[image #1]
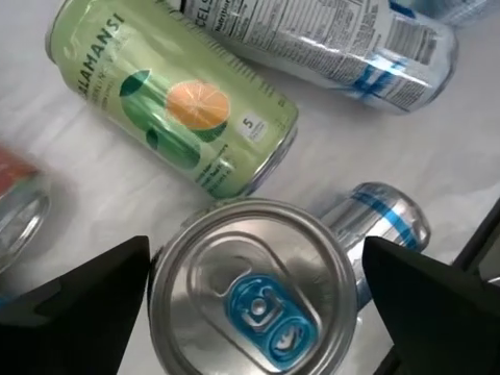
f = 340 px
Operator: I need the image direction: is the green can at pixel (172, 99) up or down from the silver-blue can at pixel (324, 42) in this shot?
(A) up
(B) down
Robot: B
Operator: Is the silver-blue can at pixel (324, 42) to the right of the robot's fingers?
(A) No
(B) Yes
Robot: B
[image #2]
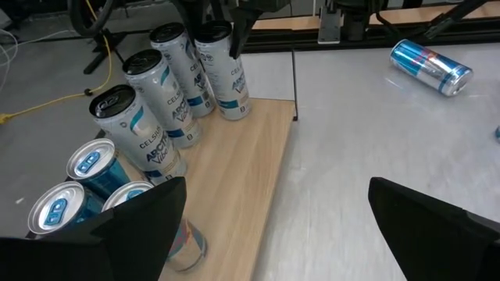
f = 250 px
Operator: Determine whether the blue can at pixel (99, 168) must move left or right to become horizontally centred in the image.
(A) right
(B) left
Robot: A
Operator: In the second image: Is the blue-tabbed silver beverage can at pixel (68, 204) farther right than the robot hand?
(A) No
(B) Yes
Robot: A
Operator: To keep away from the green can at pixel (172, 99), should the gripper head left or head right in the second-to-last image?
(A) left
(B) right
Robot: B
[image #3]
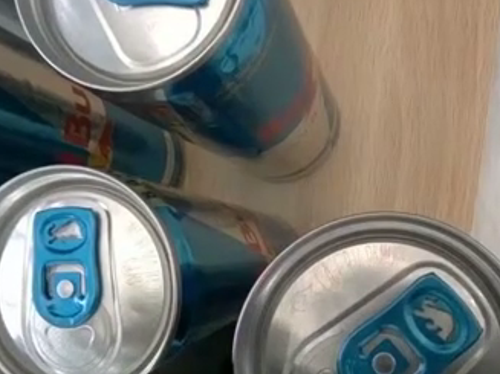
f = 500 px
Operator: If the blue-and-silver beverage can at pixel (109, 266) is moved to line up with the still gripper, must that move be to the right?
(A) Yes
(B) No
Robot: A
